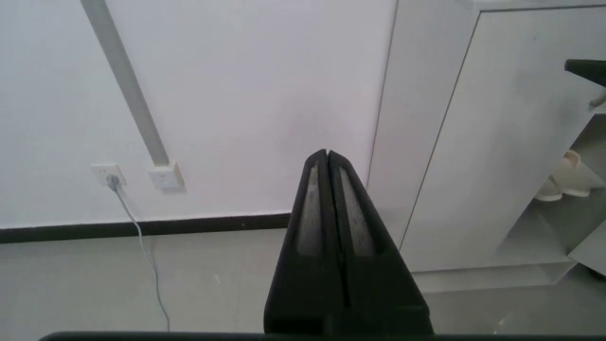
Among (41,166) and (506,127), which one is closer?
(506,127)

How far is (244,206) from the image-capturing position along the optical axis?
0.847 meters

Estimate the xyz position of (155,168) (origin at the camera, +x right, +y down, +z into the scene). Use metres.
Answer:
(-0.336, -0.016, 0.716)

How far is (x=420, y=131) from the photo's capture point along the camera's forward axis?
0.468 metres

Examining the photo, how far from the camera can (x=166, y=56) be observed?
563 mm

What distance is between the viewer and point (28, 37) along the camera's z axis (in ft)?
1.729

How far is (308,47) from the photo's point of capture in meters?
0.572

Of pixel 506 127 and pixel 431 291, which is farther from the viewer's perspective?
pixel 431 291

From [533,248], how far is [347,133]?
53.8 cm

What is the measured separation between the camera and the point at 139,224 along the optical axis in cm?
85.5

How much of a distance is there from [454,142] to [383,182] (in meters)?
0.246

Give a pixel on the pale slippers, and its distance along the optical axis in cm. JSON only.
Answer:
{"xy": [566, 176], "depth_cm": 63.8}

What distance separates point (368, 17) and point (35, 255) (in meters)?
1.039

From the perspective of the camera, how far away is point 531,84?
0.376 m

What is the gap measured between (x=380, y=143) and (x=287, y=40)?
0.954 feet

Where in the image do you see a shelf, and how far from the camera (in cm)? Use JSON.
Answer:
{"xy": [559, 213], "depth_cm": 71.2}

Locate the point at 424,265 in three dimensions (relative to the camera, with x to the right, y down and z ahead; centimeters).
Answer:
(27.8, 20.2, 68.0)

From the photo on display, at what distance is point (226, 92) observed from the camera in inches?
24.40
